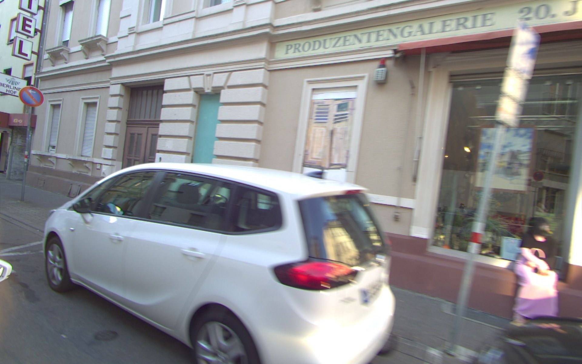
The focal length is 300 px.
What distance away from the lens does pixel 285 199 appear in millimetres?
2109

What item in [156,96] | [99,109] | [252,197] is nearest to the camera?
[252,197]

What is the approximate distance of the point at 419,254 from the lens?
498 cm

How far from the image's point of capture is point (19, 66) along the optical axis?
15021 millimetres

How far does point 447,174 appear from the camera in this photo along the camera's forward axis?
5440 mm

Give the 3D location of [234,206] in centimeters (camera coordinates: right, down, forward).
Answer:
(-44, 12, 227)

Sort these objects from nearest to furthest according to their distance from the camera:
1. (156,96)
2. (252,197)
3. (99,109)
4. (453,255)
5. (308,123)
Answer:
(252,197) → (453,255) → (308,123) → (156,96) → (99,109)

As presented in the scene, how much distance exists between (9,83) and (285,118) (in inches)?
561

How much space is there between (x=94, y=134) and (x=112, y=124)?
1.62 metres

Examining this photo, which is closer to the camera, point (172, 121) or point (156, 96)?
point (172, 121)

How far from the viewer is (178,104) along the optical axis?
26.8 ft

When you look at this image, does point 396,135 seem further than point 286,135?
No

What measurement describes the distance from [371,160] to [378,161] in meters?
0.14

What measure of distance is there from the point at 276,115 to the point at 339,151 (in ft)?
5.71

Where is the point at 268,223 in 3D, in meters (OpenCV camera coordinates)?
(-0.26, 0.34, 3.22)

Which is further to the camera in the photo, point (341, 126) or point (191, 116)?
point (191, 116)

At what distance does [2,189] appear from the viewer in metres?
11.0

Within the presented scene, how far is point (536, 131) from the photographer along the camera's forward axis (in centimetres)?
483

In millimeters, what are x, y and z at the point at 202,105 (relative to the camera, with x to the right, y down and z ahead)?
(-2409, -2203, 8064)

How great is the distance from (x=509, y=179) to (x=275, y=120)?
4.54 meters

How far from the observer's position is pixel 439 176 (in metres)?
5.24

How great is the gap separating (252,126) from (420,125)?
350 centimetres

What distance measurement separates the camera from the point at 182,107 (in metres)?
8.12
